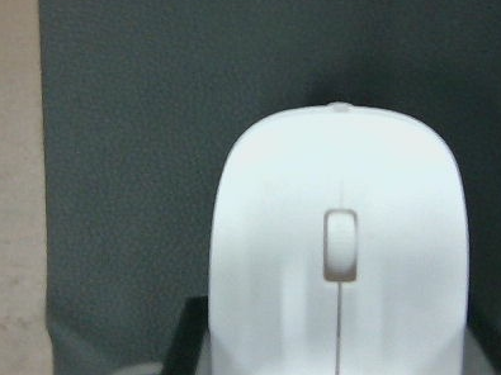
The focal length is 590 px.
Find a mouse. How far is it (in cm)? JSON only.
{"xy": [340, 245], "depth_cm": 14.0}
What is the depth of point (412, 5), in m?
0.155
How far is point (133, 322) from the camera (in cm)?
17.3
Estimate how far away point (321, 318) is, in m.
0.141
